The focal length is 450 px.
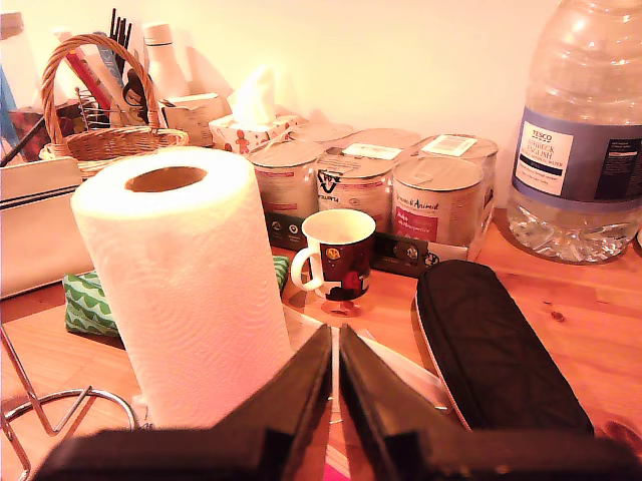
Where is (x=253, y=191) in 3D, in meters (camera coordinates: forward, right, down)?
(0.279, -0.046, -0.031)

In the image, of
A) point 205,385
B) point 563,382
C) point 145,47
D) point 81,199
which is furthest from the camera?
point 145,47

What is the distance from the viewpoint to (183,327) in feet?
0.905

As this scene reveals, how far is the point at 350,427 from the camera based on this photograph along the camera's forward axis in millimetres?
105

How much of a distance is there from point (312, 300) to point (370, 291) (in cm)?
7.0

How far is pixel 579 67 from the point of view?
481mm

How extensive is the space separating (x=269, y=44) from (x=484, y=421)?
0.636 m

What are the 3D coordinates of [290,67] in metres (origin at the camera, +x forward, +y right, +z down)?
(0.732, -0.060, -0.282)

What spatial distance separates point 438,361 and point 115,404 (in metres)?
0.287

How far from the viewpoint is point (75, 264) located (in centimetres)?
57.7

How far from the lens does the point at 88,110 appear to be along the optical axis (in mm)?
853

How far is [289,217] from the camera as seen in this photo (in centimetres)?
60.4

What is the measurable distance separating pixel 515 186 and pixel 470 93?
148 millimetres

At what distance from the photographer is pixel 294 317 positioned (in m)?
0.496

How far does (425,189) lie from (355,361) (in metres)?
0.413

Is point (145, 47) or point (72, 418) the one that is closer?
point (72, 418)

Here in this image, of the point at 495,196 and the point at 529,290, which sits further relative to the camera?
the point at 495,196

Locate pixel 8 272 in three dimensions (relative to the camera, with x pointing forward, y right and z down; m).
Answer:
(0.541, -0.379, 0.035)

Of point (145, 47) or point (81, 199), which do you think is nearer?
point (81, 199)

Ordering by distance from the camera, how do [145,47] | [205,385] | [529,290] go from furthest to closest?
[145,47]
[529,290]
[205,385]

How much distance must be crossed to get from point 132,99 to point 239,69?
197 mm

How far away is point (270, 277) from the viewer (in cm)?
31.4

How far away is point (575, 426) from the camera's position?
0.309 metres
